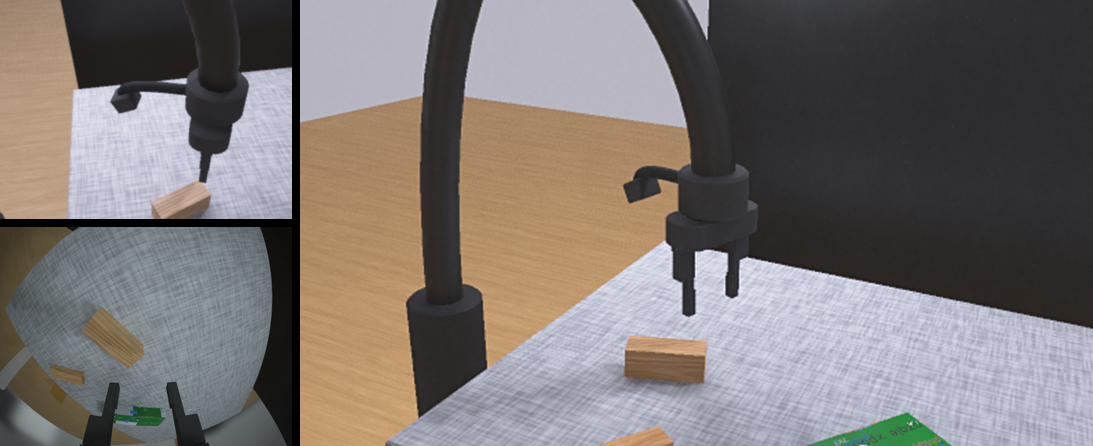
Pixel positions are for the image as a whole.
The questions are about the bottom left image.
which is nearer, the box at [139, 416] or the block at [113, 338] The closer one is the block.
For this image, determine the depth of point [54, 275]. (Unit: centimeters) About 13.2 cm.
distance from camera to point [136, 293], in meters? 0.158 m or so.
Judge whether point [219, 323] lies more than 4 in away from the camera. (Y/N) Y
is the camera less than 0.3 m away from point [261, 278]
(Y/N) Y
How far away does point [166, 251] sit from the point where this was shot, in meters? It's about 0.133 m away.
